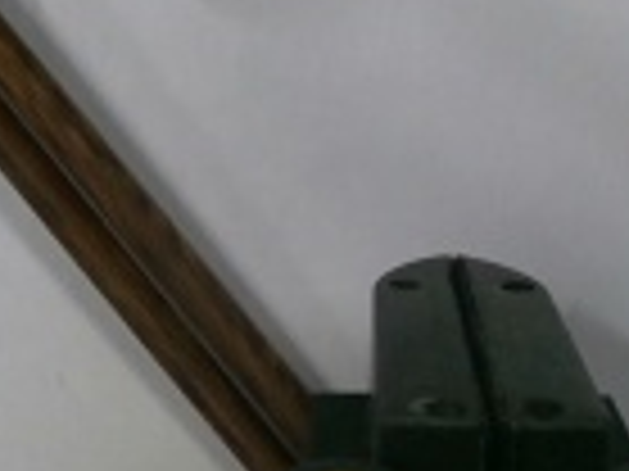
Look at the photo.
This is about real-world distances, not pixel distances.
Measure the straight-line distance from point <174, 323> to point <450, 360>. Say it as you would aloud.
two inches
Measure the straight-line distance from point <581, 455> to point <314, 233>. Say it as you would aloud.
two inches
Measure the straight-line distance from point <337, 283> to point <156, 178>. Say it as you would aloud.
one inch
